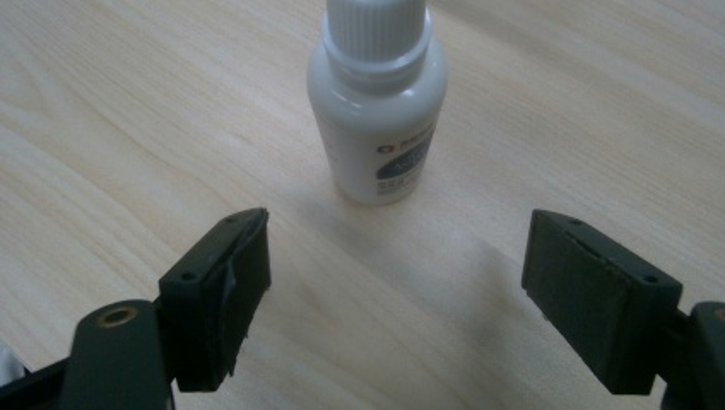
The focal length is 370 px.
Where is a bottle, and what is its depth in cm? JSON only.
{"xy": [377, 111], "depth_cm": 7.2}
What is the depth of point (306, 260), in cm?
11.8
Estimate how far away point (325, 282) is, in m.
0.116
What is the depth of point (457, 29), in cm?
14.1
